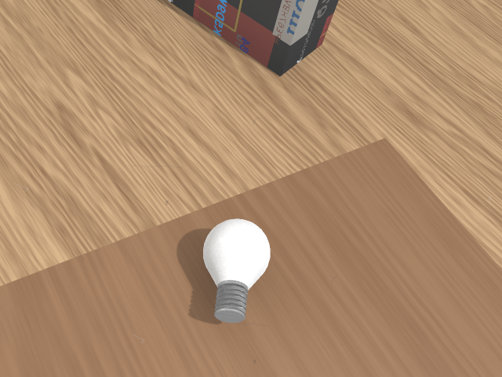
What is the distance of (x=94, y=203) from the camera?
26.8 centimetres

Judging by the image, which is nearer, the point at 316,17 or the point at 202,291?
the point at 202,291

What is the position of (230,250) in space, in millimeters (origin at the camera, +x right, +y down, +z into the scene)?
(-9, 27, 234)

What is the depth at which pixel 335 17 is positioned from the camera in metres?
0.410

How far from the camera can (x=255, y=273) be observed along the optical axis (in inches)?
9.35

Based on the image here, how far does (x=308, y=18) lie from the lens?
33.1cm

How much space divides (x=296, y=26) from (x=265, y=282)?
159 millimetres

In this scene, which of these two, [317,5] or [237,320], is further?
[317,5]

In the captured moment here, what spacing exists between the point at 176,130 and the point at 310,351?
0.144 meters

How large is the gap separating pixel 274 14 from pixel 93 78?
0.117 meters

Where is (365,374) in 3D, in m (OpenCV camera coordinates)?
(0.053, 0.085, 0.243)

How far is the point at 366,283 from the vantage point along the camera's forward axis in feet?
0.892

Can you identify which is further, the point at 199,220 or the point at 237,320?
the point at 199,220

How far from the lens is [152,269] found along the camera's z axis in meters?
0.252

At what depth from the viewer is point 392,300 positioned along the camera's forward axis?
0.883 feet

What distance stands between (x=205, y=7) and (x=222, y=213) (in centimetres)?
15.9

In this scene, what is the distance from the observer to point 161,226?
26.8 centimetres
